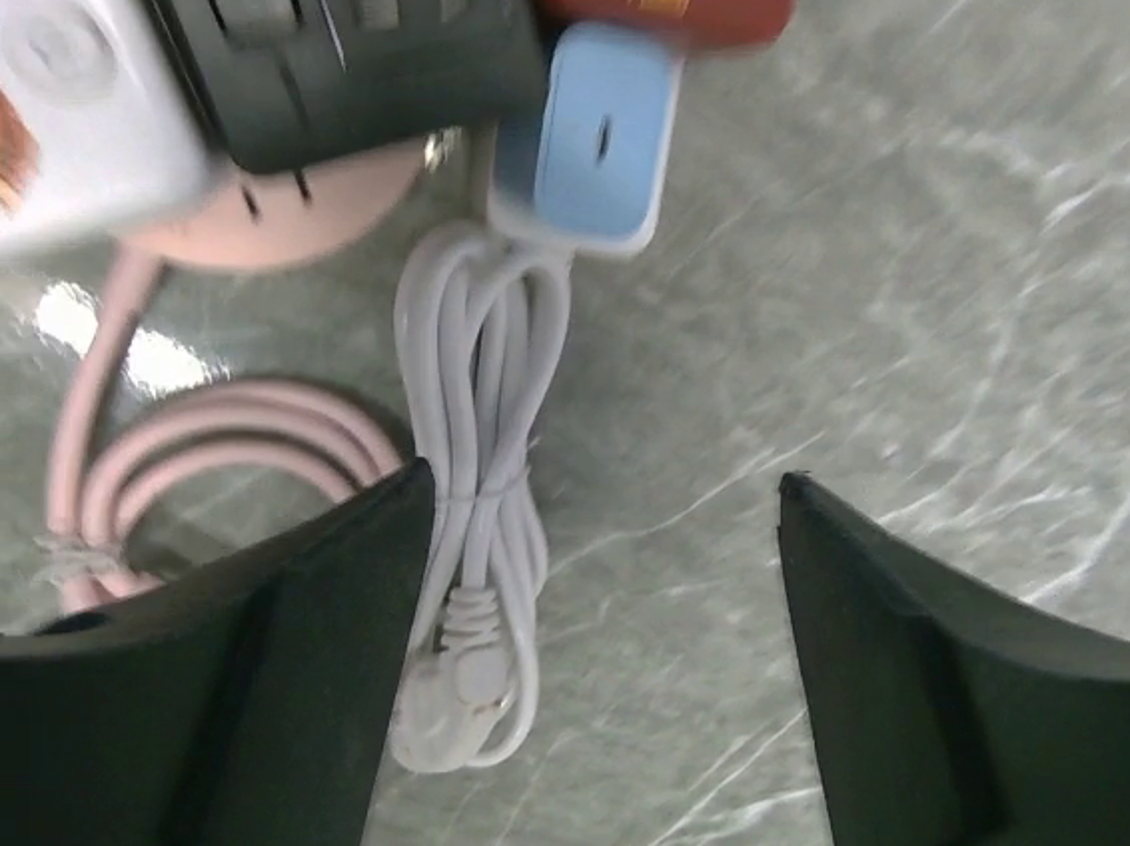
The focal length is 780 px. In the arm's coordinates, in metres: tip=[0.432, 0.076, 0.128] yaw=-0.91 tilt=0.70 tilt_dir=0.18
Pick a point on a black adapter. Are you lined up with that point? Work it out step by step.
Black adapter: at (340, 10)
Going straight down, the gripper lands at: (509, 375)
Gap right in the image ≈ -0.041 m
Gap up in the image ≈ 0.085 m
Image right, in the arm's axes = (cos(yaw), sin(yaw)) = (cos(-0.91), sin(-0.91)) = (0.614, -0.790)
Image up, in the arm's axes = (-sin(yaw), cos(yaw)) = (0.790, 0.614)
Move = gap right × image right + gap up × image up = -0.041 × (0.614, -0.790) + 0.085 × (0.790, 0.614) = (0.042, 0.085) m
Target = tip + move = (0.432, 0.076) + (0.042, 0.085) = (0.474, 0.161) m
Length of the move = √(0.042² + 0.085²) = 0.095 m
Lined up (within 0.02 m)? 0.095 ≥ 0.02, so no
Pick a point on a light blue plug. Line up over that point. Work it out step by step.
Light blue plug: at (587, 140)
Going straight down, the gripper lands at: (509, 375)
Gap right in the image ≈ 0.008 m
Gap up in the image ≈ 0.064 m
Image right, in the arm's axes = (cos(yaw), sin(yaw)) = (cos(-0.91), sin(-0.91)) = (0.614, -0.790)
Image up, in the arm's axes = (-sin(yaw), cos(yaw)) = (0.790, 0.614)
Move = gap right × image right + gap up × image up = 0.008 × (0.614, -0.790) + 0.064 × (0.790, 0.614) = (0.055, 0.033) m
Target = tip + move = (0.432, 0.076) + (0.055, 0.033) = (0.487, 0.109) m
Length of the move = √(0.055² + 0.033²) = 0.064 m
Already lined up (within 0.02 m)? 0.064 ≥ 0.02, so no
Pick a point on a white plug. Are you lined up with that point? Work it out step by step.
White plug: at (82, 88)
Going straight down, the gripper lands at: (509, 375)
Gap right in the image ≈ -0.082 m
Gap up in the image ≈ 0.071 m
Image right, in the arm's axes = (cos(yaw), sin(yaw)) = (cos(-0.91), sin(-0.91)) = (0.614, -0.790)
Image up, in the arm's axes = (-sin(yaw), cos(yaw)) = (0.790, 0.614)
Move = gap right × image right + gap up × image up = -0.082 × (0.614, -0.790) + 0.071 × (0.790, 0.614) = (0.006, 0.108) m
Target = tip + move = (0.432, 0.076) + (0.006, 0.108) = (0.438, 0.184) m
Length of the move = √(0.006² + 0.108²) = 0.108 m
Lined up (within 0.02 m)? 0.108 ≥ 0.02, so no
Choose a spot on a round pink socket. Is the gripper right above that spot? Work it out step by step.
Round pink socket: at (278, 220)
Going straight down, the gripper lands at: (509, 375)
Gap right in the image ≈ -0.058 m
Gap up in the image ≈ 0.046 m
Image right, in the arm's axes = (cos(yaw), sin(yaw)) = (cos(-0.91), sin(-0.91)) = (0.614, -0.790)
Image up, in the arm's axes = (-sin(yaw), cos(yaw)) = (0.790, 0.614)
Move = gap right × image right + gap up × image up = -0.058 × (0.614, -0.790) + 0.046 × (0.790, 0.614) = (0.001, 0.074) m
Target = tip + move = (0.432, 0.076) + (0.001, 0.074) = (0.433, 0.150) m
Length of the move = √(0.001² + 0.074²) = 0.074 m
Lined up (within 0.02 m)? 0.074 ≥ 0.02, so no
